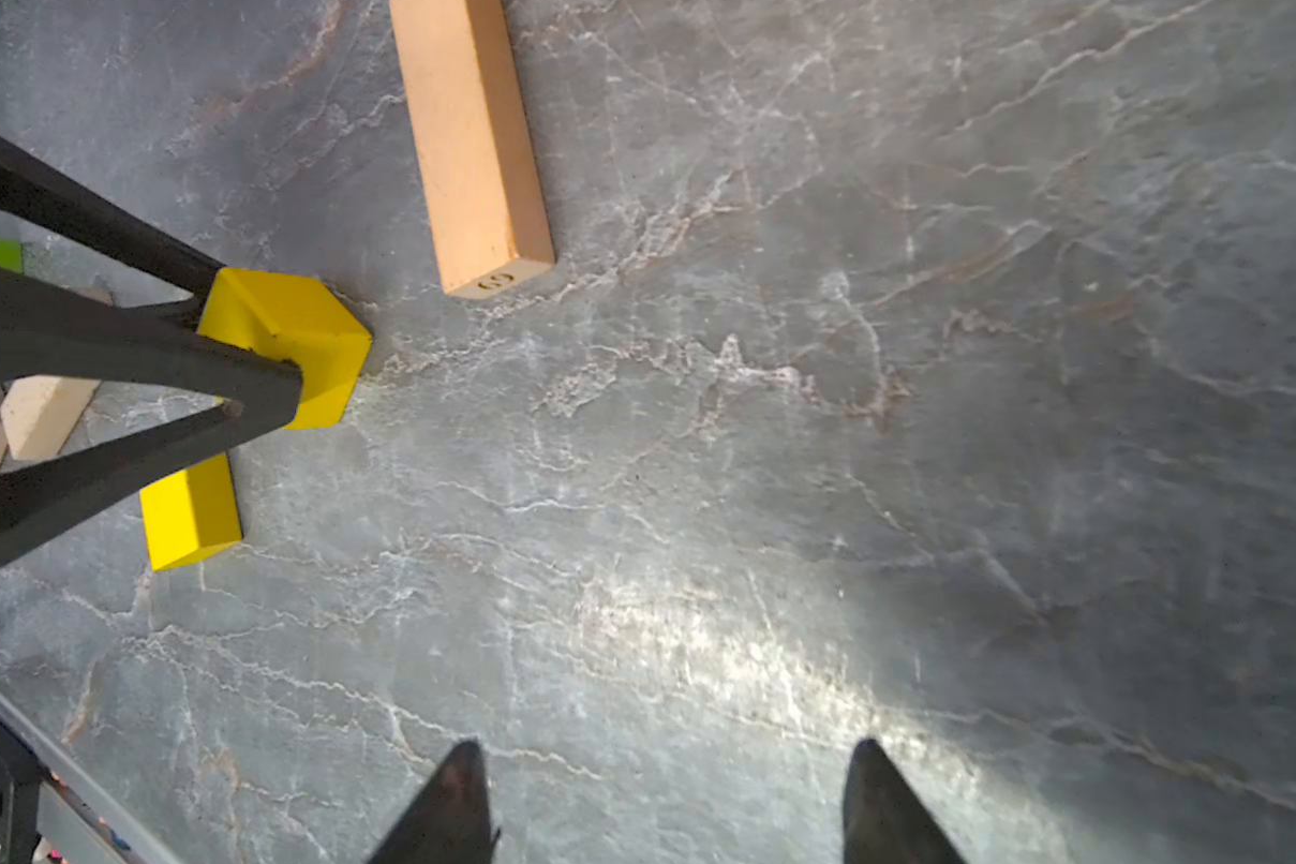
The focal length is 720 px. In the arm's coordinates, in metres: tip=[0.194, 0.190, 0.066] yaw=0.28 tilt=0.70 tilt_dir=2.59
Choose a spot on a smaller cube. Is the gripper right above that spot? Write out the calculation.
Smaller cube: at (192, 505)
Where the gripper would land: (800, 661)
Error right in the picture ~ -0.193 m
Error up in the picture ~ 0.017 m
Picture right, in the arm's axes = (cos(yaw), sin(yaw)) = (cos(0.28), sin(0.28)) = (0.961, 0.276)
Picture up, in the arm's axes = (-sin(yaw), cos(yaw)) = (-0.276, 0.961)
Move = error right * picture right + error up * picture up = -0.193 * (0.961, 0.276) + 0.017 * (-0.276, 0.961) = (-0.190, -0.037) m
New position = tip + move = (0.194, 0.190) + (-0.190, -0.037) = (0.004, 0.153) m
Length of the move = sqrt((-0.190)**2 + (-0.037)**2) = 0.194 m
Lined up (within 0.02 m)? 0.194 >= 0.02, so no
